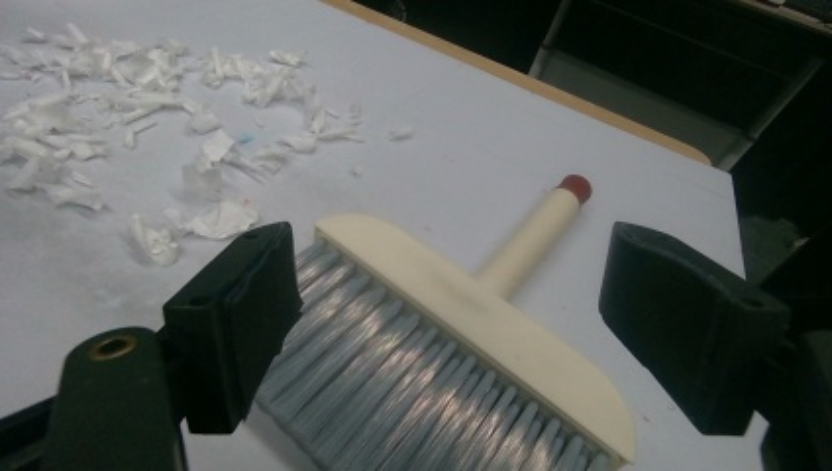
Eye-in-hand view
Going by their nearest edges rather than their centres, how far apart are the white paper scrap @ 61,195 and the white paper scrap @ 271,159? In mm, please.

approx. 82 mm

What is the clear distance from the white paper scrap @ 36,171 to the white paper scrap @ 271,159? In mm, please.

approx. 97 mm

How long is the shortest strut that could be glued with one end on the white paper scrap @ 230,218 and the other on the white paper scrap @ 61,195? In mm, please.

approx. 29 mm

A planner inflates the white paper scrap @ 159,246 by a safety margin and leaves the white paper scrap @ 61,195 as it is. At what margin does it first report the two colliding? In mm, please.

approx. 18 mm

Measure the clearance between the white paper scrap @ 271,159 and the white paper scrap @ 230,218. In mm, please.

approx. 38 mm

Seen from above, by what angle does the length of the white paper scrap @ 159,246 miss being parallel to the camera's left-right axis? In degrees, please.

approx. 37°

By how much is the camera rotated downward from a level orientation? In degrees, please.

approx. 43°

